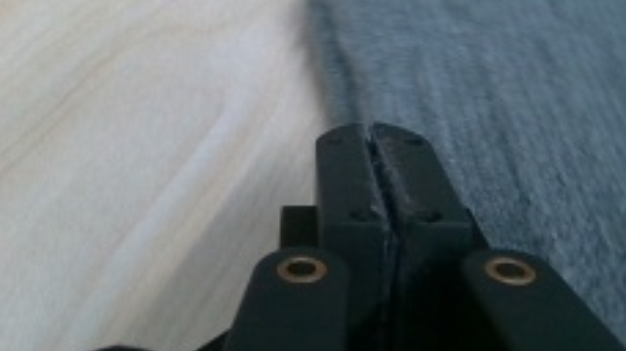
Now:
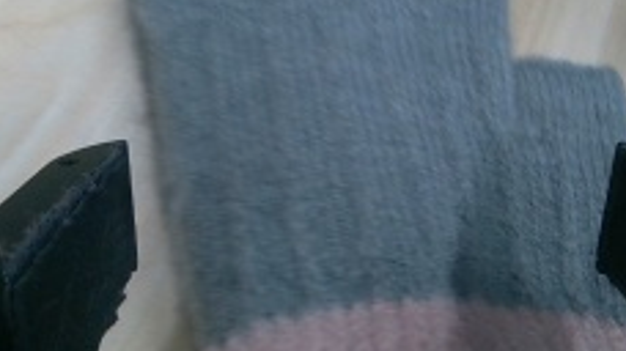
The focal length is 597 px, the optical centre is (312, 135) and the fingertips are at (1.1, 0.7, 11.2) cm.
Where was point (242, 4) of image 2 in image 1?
[455, 28]
